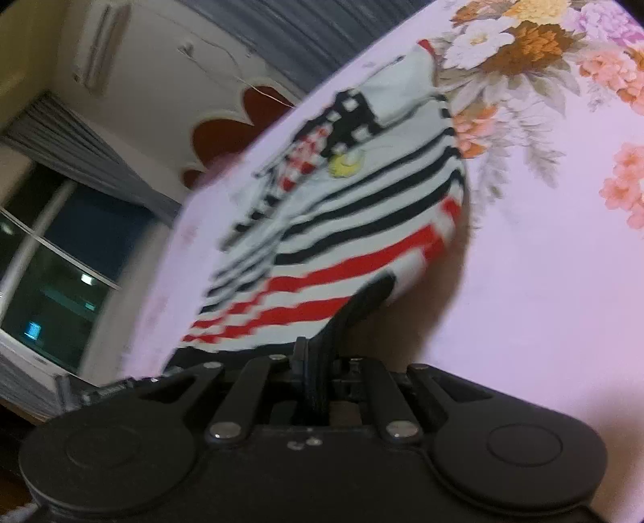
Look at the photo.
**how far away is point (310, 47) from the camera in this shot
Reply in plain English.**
Judging by eye, point (310, 47) is 137.5 cm from the camera.

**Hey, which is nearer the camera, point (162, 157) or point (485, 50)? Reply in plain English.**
From the camera's viewpoint, the closer of point (162, 157) and point (485, 50) is point (485, 50).

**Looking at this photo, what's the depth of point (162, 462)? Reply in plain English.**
The distance from the camera to point (162, 462) is 4.2 cm.

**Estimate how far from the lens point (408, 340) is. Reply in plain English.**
The estimated depth of point (408, 340) from the camera is 17.0 cm.

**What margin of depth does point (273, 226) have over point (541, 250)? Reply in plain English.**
The depth gap between point (541, 250) and the farther point (273, 226) is 28.6 cm.

